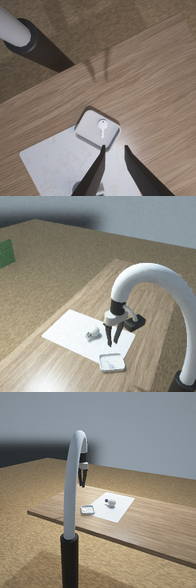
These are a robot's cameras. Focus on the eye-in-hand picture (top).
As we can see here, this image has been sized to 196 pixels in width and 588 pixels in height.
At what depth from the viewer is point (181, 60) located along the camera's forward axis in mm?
294

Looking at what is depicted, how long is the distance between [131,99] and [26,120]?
29.5 cm

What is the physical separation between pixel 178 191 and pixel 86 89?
391 millimetres

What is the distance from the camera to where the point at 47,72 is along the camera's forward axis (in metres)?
1.204

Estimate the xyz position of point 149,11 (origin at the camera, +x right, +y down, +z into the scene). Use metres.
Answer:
(0.525, -0.876, 1.110)

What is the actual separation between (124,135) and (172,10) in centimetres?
143.4

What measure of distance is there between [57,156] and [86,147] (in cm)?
8.4

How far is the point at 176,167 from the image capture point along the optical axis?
0.304m

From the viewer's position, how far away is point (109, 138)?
12.24 inches

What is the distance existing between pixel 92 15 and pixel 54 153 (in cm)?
128.8

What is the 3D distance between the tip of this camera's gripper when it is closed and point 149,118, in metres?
0.201

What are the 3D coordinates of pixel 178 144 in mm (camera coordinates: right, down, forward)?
(226, 131, 301)

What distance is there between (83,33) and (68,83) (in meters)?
1.049

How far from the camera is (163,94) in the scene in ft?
0.986

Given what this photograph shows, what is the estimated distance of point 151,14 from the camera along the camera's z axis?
1109 millimetres

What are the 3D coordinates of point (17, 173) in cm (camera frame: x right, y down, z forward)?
(-22.3, 21.1, 33.7)

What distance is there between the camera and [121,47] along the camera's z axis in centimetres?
30.5

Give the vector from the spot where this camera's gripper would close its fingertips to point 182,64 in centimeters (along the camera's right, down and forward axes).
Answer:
(21.1, -16.1, 14.8)

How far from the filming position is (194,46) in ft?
0.952

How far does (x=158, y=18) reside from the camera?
1.105 m
